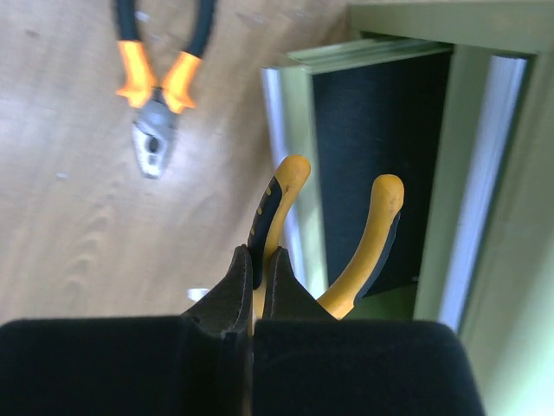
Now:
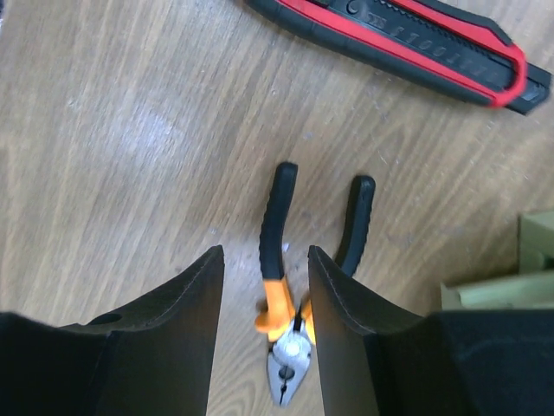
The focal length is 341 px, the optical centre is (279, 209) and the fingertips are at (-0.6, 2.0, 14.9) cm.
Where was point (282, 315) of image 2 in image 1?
[141, 79]
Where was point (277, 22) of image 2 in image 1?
out of view
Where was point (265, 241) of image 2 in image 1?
[121, 4]
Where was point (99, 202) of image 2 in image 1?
out of view
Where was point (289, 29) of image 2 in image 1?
out of view
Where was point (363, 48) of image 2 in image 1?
out of view
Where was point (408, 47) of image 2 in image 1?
out of view
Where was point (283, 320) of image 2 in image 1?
[143, 84]
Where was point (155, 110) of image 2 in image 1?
out of view
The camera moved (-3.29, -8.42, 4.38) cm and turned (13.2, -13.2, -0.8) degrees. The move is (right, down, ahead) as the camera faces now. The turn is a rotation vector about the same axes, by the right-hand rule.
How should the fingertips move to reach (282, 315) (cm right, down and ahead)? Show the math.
Same point in image 1: (141, 79)
Lens distortion: small
With the camera's turn undone = (141, 79) rotated by (-13.2, 13.2, 0.8) degrees = (232, 167)
Shift in y = 167 - 315 = -148 px
Pixels from centre = 167 - 209 = -42 px
Depth = (focal length * move down - pixels from centre * move ahead) / shift = (341 * (-8.42) - (-42) * 4.38) / (-148) = (-2871.22 - (-183.96)) / (-148) = -2687.26 / (-148) = 18.2 cm
Right of the camera = (x - centre x) * depth / focal length = (282 - 279) * 18.2 / 341 = 0.2 cm
Down from the camera = (y - centre y) * depth / focal length = (315 - 209) * 18.2 / 341 = 5.7 cm
Offset = (right, down, depth) - fingertips = (0.2, 5.7, 18.2) - (-0.6, 2.0, 14.9) = (0.8, 3.7, 3.3) cm
Is that point where the fingertips would close? no
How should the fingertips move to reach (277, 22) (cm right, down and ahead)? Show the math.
Same point in image 1: out of view, so can't triangulate
Depth by eye ~ 14.3 cm
Right of the camera = (x - centre x) * depth / focal length = (277 - 279) * 14.3 / 341 = -0.1 cm
Down from the camera = (y - centre y) * depth / focal length = (22 - 209) * 14.3 / 341 = -7.8 cm
Offset = (right, down, depth) - fingertips = (-0.1, -7.8, 14.3) - (-0.6, 2.0, 14.9) = (0.5, -9.8, -0.6) cm
Is that point where the fingertips would close? no
